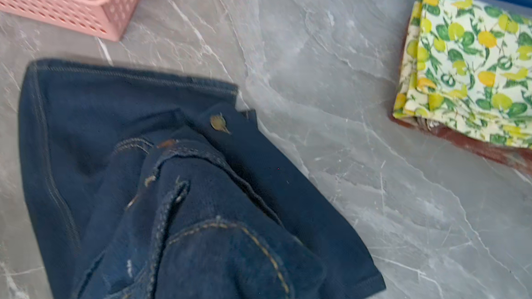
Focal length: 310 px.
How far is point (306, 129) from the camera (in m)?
0.41
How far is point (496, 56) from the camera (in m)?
0.39
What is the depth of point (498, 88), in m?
0.37
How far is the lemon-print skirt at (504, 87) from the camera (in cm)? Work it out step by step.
True size ~ 17.0 cm
Opposite edges: (490, 142), (523, 17)
Apparent size = sqrt((523 - 490)**2 + (142 - 17)**2) = 129 px
Depth = focal length * true size / apparent size = 310 * 17.0 / 129 = 40.9 cm
